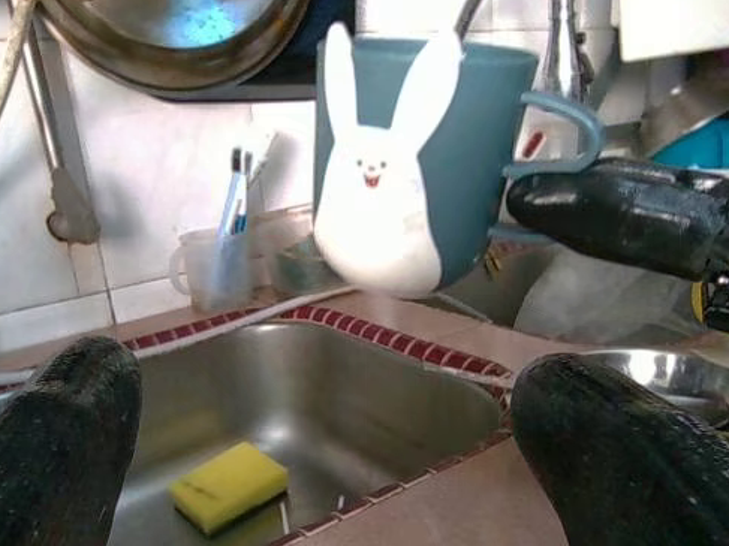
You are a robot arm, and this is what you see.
- Give the position of the yellow sponge in the camera frame (x right, y down, z forward), in millimetres.
= [-39, 143, 564]
- What is the camera-relative position of the cup, in millimetres, with the axes x right, y down, z forward?
= [-66, -62, 610]
